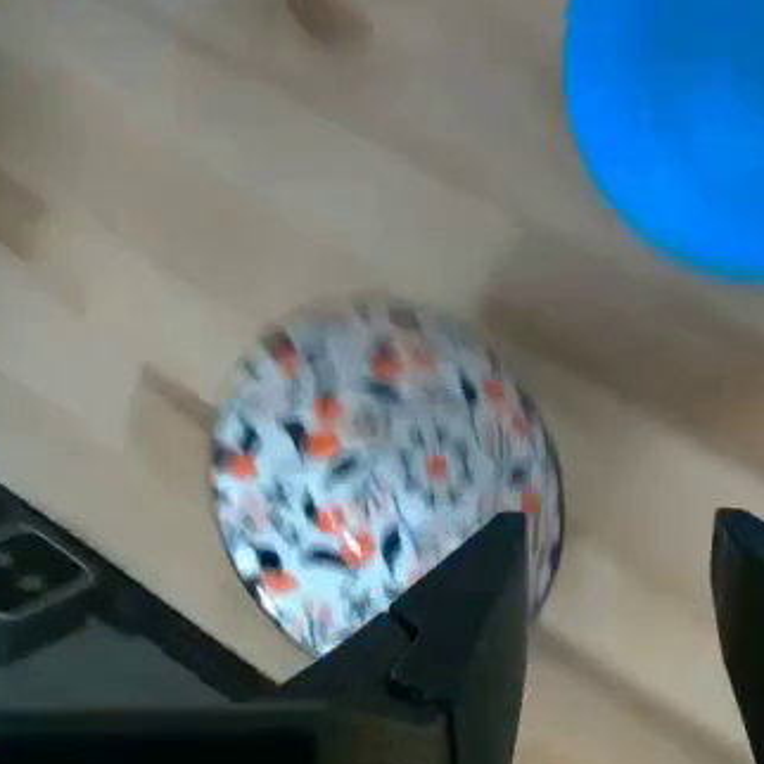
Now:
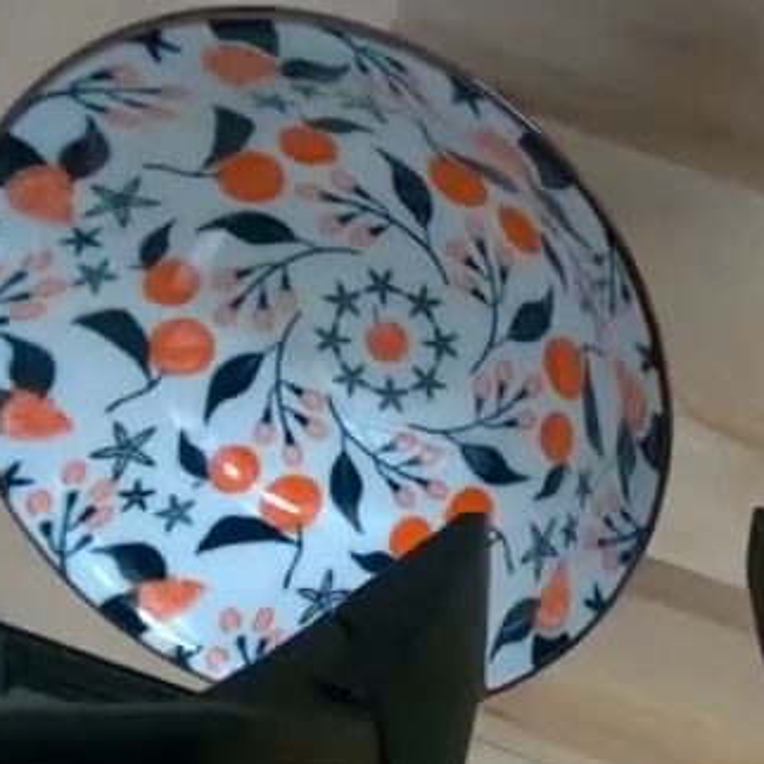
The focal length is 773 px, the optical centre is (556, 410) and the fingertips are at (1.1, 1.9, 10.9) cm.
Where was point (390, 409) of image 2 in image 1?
[427, 506]
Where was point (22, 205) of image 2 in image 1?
[274, 361]
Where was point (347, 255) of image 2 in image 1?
[426, 415]
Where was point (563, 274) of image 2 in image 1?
[536, 452]
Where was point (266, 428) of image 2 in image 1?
[355, 500]
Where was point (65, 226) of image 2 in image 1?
[289, 375]
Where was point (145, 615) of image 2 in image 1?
[261, 591]
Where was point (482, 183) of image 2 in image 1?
[504, 395]
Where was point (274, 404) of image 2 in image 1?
[363, 488]
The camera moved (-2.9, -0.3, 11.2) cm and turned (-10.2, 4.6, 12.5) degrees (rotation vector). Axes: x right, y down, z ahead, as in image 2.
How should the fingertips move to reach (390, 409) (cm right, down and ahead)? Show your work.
In image 1: (427, 506)
Lens distortion: small, but the parallax is too slight for a reliable depth
Estimated depth ~ 17.1 cm
Right of the camera = (x - centre x) * depth / focal length = (390 - 556) * 17.1 / 773 = -3.7 cm
Down from the camera = (y - centre y) * depth / focal length = (409 - 410) * 17.1 / 773 = 0.0 cm
Offset = (right, down, depth) - fingertips = (-3.7, 0.0, 17.1) - (1.1, 1.9, 10.9) = (-4.8, -1.9, 6.2) cm
Between the fingers? no
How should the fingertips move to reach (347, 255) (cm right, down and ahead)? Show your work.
In image 1: (426, 415)
Lens distortion: small
Corrected for the turn = (426, 415) rotated by (10.2, -4.6, -12.5) degrees = (349, 312)
Disparity in y = 312 - 255 = 57 px
Pixels from centre = 312 - 410 = -98 px
Depth = (focal length * move down - pixels from centre * move ahead) / disparity = (773 * (-0.3) - (-98) * 11.2) / 57 = (-231.9 - (-1097.6)) / 57 = 865.7 / 57 = 15.2 cm
Right of the camera = (x - centre x) * depth / focal length = (347 - 556) * 15.2 / 773 = -4.1 cm
Down from the camera = (y - centre y) * depth / focal length = (255 - 410) * 15.2 / 773 = -3.0 cm
Offset = (right, down, depth) - fingertips = (-4.1, -3.0, 15.2) - (1.1, 1.9, 10.9) = (-5.2, -4.9, 4.3) cm
Between the fingers? no
